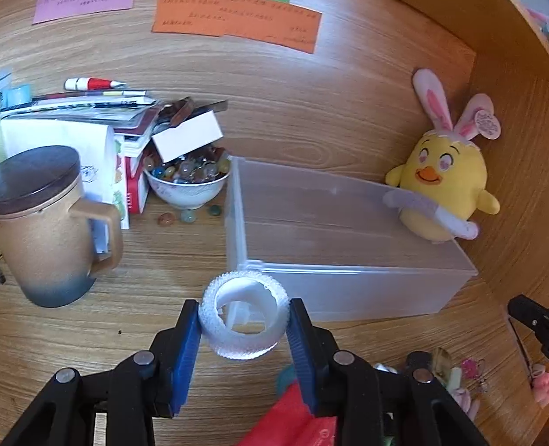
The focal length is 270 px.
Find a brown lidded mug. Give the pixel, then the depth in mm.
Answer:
(43, 228), 127 mm

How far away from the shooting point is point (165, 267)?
0.24 m

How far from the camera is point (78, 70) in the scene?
9.32 inches

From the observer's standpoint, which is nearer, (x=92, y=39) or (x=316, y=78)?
(x=92, y=39)

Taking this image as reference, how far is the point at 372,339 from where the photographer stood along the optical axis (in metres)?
0.23

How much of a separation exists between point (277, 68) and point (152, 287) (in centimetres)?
30.2

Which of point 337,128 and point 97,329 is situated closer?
point 97,329

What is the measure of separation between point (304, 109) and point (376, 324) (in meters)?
0.29

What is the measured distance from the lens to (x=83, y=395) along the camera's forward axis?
0.05m

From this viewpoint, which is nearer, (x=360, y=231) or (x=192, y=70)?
(x=192, y=70)

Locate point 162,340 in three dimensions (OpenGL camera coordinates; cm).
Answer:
(-3.9, -4.2, -8.3)

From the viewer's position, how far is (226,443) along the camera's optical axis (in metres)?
0.13

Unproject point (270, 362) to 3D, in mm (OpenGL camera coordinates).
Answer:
(-1, -107, -188)

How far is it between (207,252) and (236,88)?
214 millimetres

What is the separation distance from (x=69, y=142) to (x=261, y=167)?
19.6 cm

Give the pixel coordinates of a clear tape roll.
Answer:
[243,323]

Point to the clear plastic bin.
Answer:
(333, 236)

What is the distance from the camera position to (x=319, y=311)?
0.698 ft

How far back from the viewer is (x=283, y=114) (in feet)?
1.17

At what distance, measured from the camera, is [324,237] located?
0.33 metres
